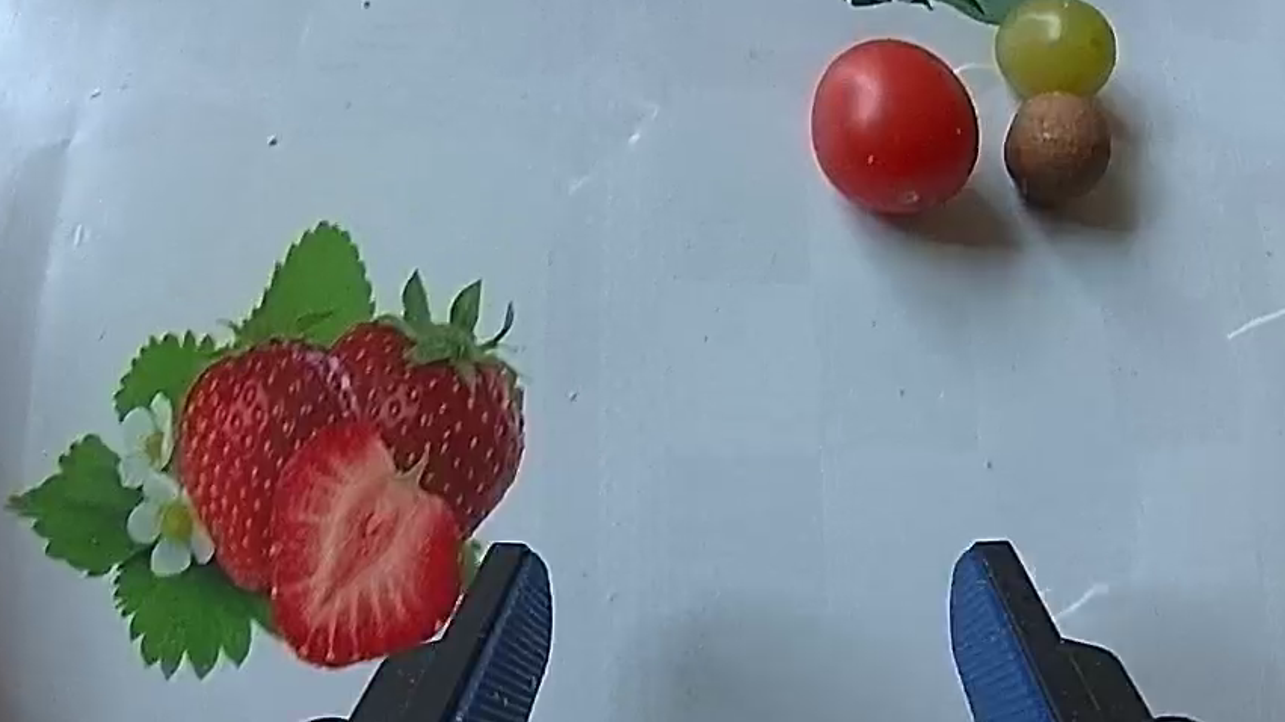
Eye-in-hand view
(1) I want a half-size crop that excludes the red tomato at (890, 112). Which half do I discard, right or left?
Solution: right
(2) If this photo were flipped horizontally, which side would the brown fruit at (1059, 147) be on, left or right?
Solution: left
